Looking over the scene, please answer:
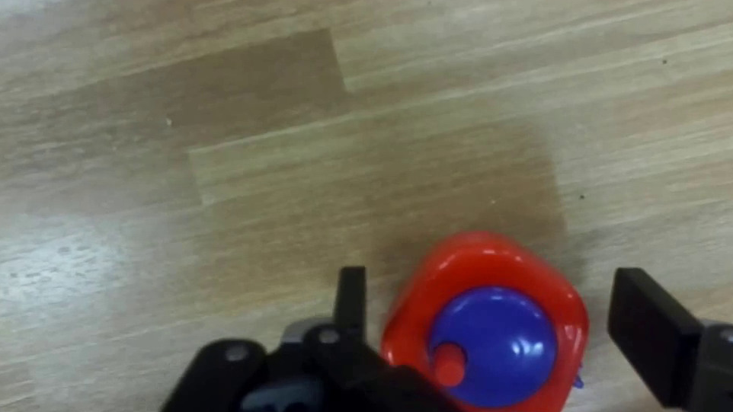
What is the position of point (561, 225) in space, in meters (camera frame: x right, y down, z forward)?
(0.063, 0.006, 0.178)

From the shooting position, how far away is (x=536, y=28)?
172mm

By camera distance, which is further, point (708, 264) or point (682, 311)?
point (708, 264)

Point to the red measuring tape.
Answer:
(500,332)

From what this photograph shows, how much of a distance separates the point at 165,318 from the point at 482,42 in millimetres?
133

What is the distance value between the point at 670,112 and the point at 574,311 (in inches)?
2.91

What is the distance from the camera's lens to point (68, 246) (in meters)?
0.180

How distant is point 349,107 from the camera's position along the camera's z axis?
0.175 meters

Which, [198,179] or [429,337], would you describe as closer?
[429,337]

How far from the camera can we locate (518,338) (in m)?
0.148

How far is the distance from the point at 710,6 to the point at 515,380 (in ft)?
0.425

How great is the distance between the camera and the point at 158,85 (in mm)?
175

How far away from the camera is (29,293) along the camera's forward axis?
18.2 centimetres

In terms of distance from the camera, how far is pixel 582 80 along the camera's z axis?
17.4 cm

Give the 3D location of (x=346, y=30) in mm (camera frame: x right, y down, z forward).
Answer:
(-6, -54, 173)

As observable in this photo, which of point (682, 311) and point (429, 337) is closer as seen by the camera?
point (682, 311)

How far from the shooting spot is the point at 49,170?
0.178 metres

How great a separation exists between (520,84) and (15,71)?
154mm
